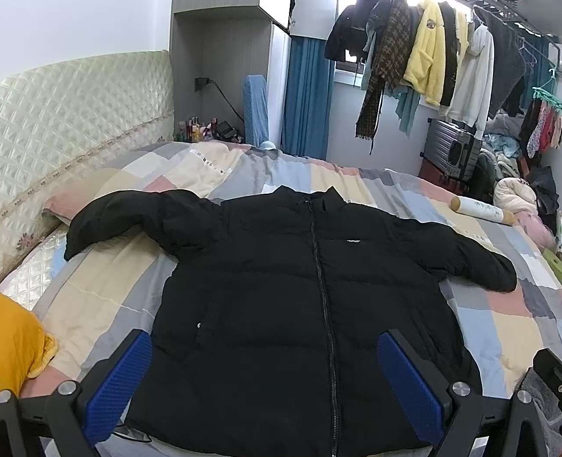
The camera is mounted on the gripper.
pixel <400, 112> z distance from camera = 170 centimetres.
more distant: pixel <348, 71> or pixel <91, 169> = Pixel <348, 71>.
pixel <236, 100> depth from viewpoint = 148 centimetres.
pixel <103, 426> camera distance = 5 centimetres.
